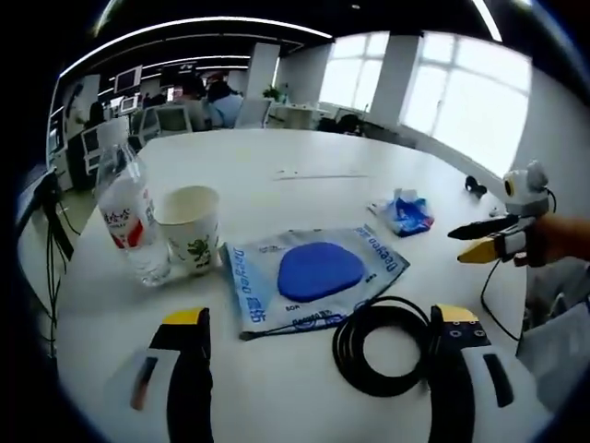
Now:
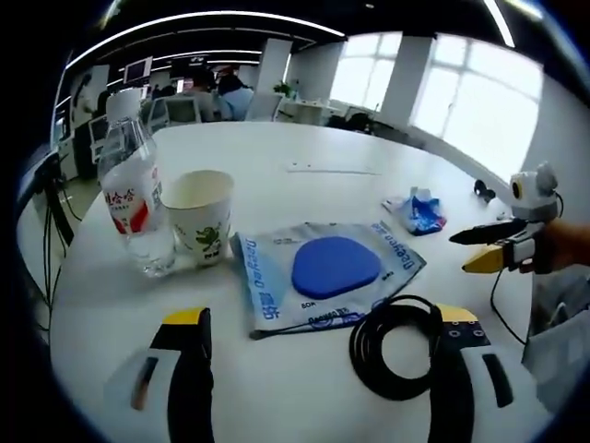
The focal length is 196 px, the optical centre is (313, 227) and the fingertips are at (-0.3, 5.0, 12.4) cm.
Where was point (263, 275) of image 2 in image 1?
[250, 282]
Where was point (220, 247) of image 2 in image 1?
[210, 257]
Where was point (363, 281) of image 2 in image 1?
[347, 284]
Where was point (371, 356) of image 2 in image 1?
[353, 355]
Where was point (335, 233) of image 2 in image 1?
[319, 239]
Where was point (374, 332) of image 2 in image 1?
[358, 333]
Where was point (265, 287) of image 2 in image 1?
[252, 292]
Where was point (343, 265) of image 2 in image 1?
[327, 269]
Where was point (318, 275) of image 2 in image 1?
[303, 279]
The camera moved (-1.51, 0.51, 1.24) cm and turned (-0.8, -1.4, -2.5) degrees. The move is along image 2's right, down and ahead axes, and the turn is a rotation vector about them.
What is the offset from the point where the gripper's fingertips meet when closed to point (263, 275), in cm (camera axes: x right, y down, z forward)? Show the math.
Match in image 1: (250, 282)
Lens distortion: too large to triangulate
Depth ~ 18.3 cm
Right of the camera ~ -4.9 cm
Down from the camera ~ 4.7 cm
Offset = (right, down, depth) - fingertips = (-4.9, 4.7, 18.3) - (-0.3, 5.0, 12.4) = (-4.6, -0.3, 5.9) cm
Would closing now pinch that exact spot? no
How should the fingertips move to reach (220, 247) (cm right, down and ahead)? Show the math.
Match in image 1: (210, 257)
Lens distortion: too large to triangulate
Depth ~ 18.3 cm
Right of the camera ~ -9.5 cm
Down from the camera ~ 2.1 cm
Offset = (right, down, depth) - fingertips = (-9.5, 2.1, 18.3) - (-0.3, 5.0, 12.4) = (-9.2, -2.9, 5.9) cm
Would closing now pinch that exact spot? no
